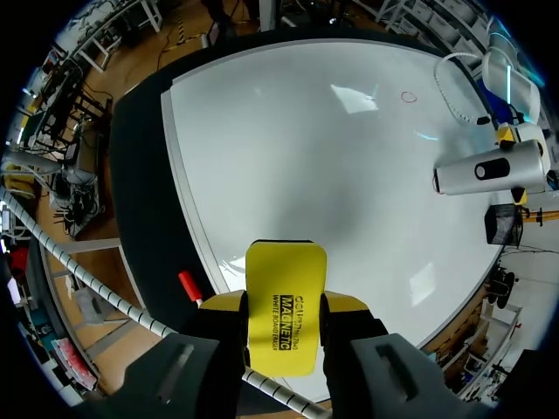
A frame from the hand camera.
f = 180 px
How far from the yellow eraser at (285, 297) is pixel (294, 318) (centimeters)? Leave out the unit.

1.5

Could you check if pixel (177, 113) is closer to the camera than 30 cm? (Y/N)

Y

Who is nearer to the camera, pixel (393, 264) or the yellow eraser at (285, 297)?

yellow eraser at (285, 297)

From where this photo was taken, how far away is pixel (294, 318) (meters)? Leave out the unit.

0.096

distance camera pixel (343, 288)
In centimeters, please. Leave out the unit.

19.6

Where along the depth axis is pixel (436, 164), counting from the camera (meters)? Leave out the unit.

0.211

